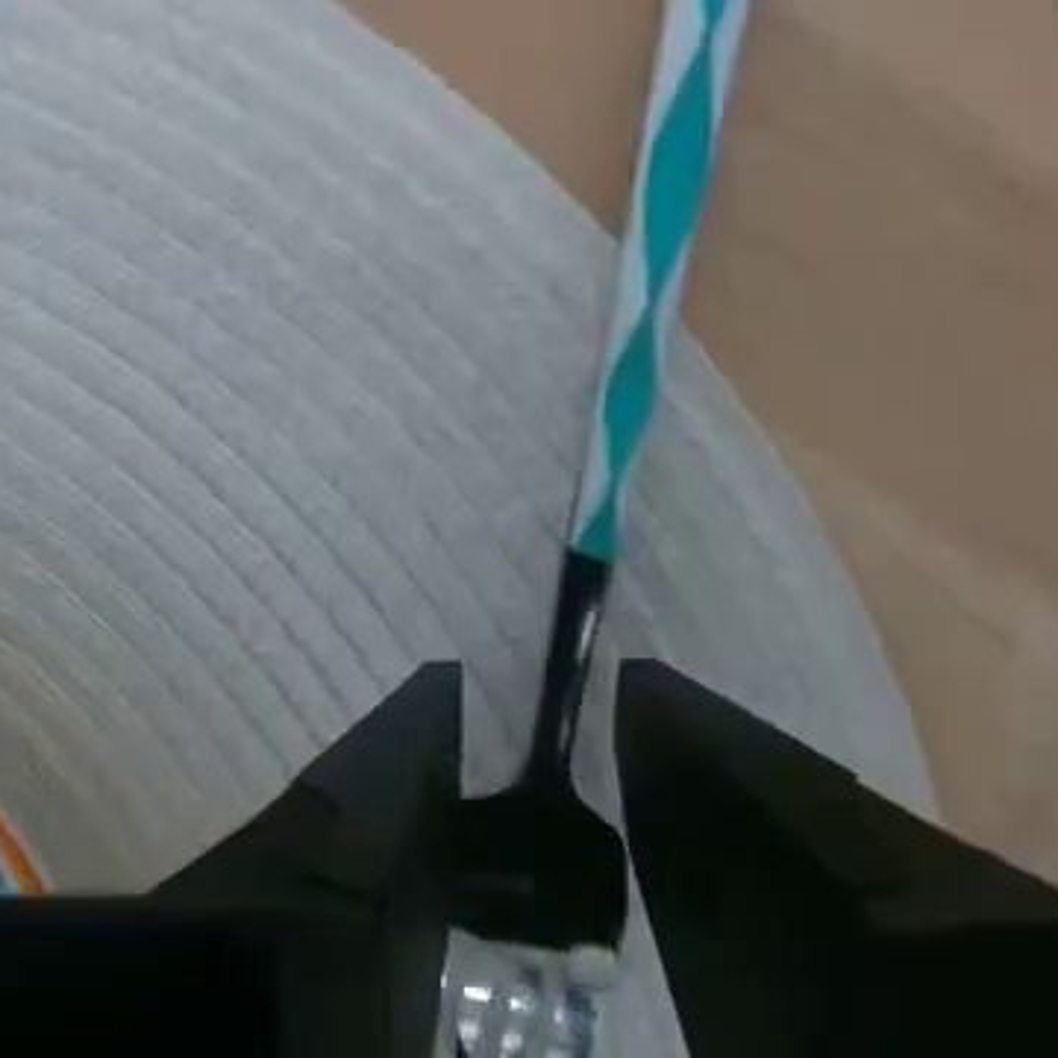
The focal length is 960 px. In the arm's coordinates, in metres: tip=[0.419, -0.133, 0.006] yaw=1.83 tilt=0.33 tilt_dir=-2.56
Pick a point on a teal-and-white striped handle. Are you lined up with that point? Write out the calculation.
Teal-and-white striped handle: at (645, 265)
Spot straight below the gripper: (537, 686)
Gap right in the image ≈ 0.012 m
Gap up in the image ≈ 0.050 m
Image right, in the arm's axes = (cos(yaw), sin(yaw)) = (cos(1.83), sin(1.83)) = (-0.256, 0.967)
Image up, in the arm's axes = (-sin(yaw), cos(yaw)) = (-0.967, -0.256)
Move = gap right × image right + gap up × image up = 0.012 × (-0.256, 0.967) + 0.050 × (-0.967, -0.256) = (-0.051, -0.001) m
New position = tip + move = (0.419, -0.133) + (-0.051, -0.001) = (0.368, -0.134) m
Distance to move = √((-0.051)² + (-0.001)²) = 0.051 m
Lined up (within 0.02 m)? 0.051 ≥ 0.02, so no
